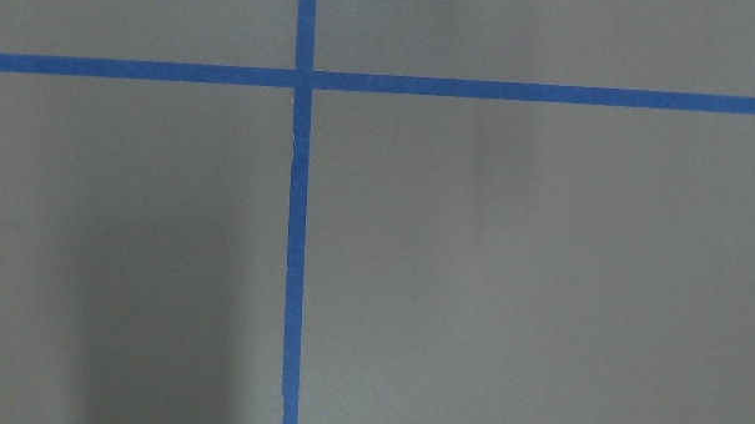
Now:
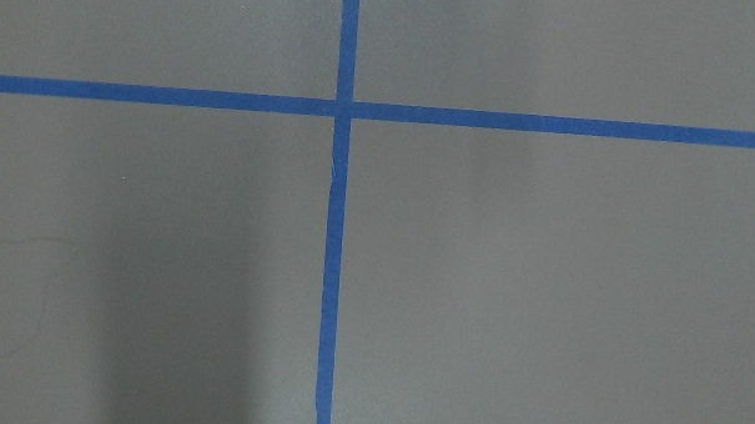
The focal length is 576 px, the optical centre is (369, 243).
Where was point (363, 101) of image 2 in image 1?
[325, 71]
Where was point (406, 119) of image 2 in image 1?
[369, 88]
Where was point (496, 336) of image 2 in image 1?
[469, 314]
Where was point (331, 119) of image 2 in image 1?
[290, 90]
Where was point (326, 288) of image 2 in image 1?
[290, 269]
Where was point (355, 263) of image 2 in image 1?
[319, 242]
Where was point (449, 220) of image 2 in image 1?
[418, 194]
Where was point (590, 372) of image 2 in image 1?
[569, 350]
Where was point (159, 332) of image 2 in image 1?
[115, 319]
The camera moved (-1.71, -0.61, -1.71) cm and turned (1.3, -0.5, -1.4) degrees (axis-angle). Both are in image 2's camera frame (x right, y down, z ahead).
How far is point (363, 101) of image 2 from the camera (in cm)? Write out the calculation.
Match in image 1: (325, 71)
Lens distortion: small
Corrected for the turn = (325, 71) rotated by (-1.3, 0.5, 1.4) degrees = (334, 84)
Shift in x = 334 - 363 = -29 px
Pixels from centre = 334 - 369 = -35 px
Depth = (focal length × move right - pixels from centre × move ahead) / shift = (576 × (-1.71) - (-35) × (-1.71)) / (-29) = (-984.96 - 59.85) / (-29) = -1044.81 / (-29) = 36.0 cm
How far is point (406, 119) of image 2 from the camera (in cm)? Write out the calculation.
Match in image 1: (369, 88)
Lens distortion: small
Corrected for the turn = (369, 88) rotated by (-1.3, 0.5, 1.4) degrees = (378, 102)
Shift in x = 378 - 406 = -28 px
Pixels from centre = 378 - 369 = 9 px
Depth = (focal length × move right - pixels from centre × move ahead) / shift = (576 × (-1.71) - 9 × (-1.71)) / (-28) = (-984.96 - (-15.39)) / (-28) = -969.57 / (-28) = 34.6 cm
